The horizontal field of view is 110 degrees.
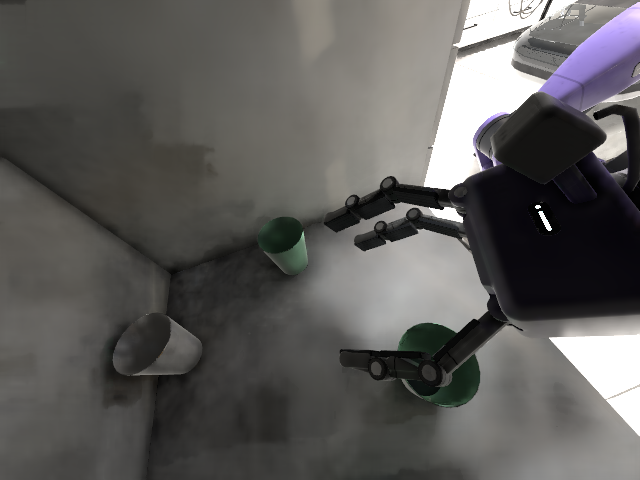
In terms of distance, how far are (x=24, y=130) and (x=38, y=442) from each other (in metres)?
0.277

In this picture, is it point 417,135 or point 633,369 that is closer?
point 417,135

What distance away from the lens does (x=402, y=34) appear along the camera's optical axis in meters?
0.255

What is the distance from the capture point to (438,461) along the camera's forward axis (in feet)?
0.731

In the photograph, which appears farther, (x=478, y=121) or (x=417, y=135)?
(x=478, y=121)

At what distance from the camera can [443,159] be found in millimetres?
1204

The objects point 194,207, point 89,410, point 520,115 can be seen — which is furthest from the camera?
point 194,207

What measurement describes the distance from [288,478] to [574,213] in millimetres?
323

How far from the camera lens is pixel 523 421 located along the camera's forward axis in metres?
0.230

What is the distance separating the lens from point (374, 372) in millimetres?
161

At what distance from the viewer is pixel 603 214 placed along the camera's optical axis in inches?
3.81

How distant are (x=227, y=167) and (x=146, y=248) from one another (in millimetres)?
198

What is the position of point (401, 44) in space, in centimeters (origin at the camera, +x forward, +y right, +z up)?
(26.2, 9.4, 22.6)

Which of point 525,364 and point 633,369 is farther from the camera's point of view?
point 633,369

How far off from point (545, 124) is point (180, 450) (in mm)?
412

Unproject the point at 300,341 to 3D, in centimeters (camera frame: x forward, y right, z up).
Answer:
(31.1, -2.7, -13.9)

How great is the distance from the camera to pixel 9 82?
19.4 cm

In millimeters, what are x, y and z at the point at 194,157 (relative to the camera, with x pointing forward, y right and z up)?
(285, -157, 103)

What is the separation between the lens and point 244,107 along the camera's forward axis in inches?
10.27

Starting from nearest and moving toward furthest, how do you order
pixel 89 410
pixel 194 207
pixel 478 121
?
pixel 89 410, pixel 194 207, pixel 478 121

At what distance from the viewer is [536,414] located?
231 millimetres

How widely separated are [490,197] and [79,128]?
0.366m

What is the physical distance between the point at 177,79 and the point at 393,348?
1.257 ft
